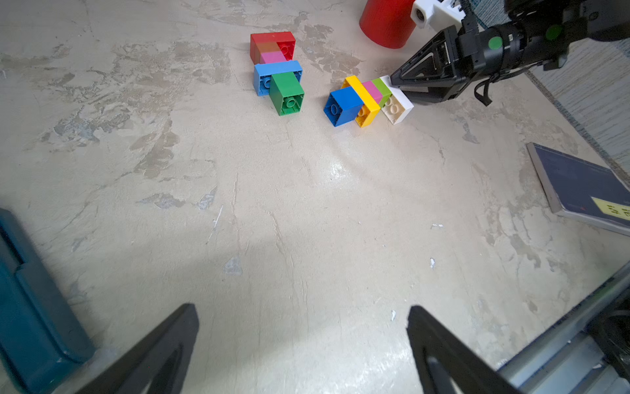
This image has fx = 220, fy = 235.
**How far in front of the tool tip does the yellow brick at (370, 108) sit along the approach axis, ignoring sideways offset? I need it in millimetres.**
Still 251 millimetres.

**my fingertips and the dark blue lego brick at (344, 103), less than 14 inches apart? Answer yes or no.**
Yes

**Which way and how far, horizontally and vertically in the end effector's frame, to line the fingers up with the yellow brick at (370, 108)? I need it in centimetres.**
Move the gripper 8.9 centimetres to the right and 4.6 centimetres up.

